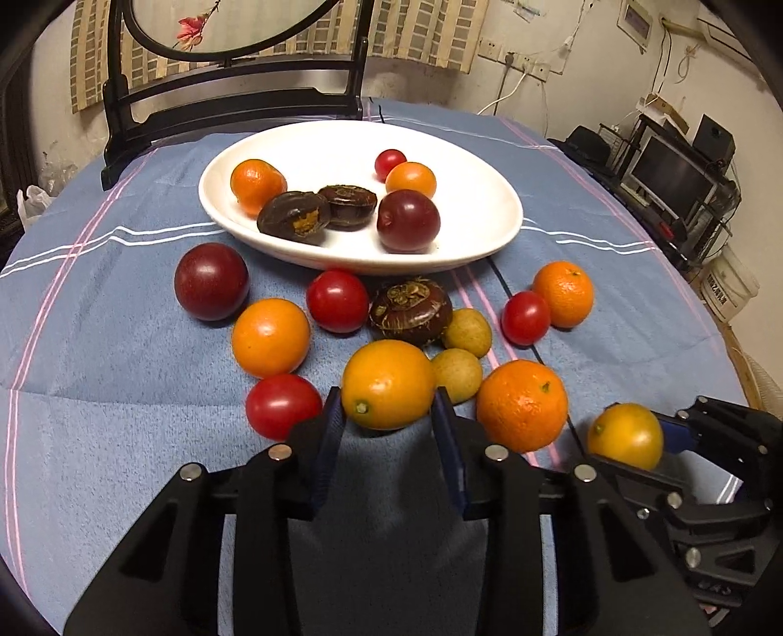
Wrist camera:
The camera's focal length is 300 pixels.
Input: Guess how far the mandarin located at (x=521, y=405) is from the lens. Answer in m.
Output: Roughly 0.110 meters from the viewpoint.
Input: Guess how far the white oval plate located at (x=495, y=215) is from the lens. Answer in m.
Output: Roughly 0.224 meters from the viewpoint.
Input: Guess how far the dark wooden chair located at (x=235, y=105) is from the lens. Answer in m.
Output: Roughly 0.283 meters from the viewpoint.
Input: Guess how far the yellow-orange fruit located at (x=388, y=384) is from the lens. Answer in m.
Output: Roughly 0.101 meters from the viewpoint.
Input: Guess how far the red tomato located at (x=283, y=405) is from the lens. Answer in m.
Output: Roughly 0.102 meters from the viewpoint.
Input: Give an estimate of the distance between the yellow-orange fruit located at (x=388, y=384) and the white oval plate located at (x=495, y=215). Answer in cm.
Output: Close to 18.6 centimeters.
